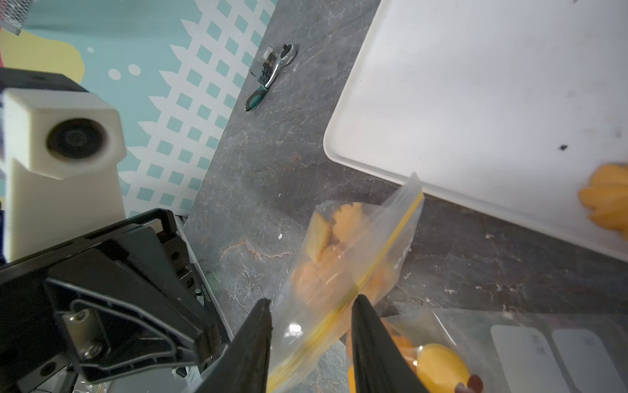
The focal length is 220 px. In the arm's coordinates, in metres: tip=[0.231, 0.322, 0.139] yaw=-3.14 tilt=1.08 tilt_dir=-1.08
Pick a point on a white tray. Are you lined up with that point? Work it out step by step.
White tray: at (480, 84)
Spot straight below the gripper: (411, 308)
Gap right in the picture ≈ 0.092 m
Gap up in the picture ≈ 0.167 m
Picture right, in the arm's axes = (cos(yaw), sin(yaw)) = (cos(-3.14), sin(-3.14)) = (-1.000, -0.002)
Picture up, in the arm's axes = (-sin(yaw), cos(yaw)) = (0.002, -1.000)
Move = gap right · picture right + gap up · picture up = 0.092 · (-1.000, -0.002) + 0.167 · (0.002, -1.000) = (-0.092, -0.167) m
Goal = tip + move = (0.231, 0.322) + (-0.092, -0.167) = (0.139, 0.155) m
Distance to move = √((-0.092)² + (-0.167)²) = 0.191 m
Lined up (within 0.02 m)? 0.191 ≥ 0.02, so no
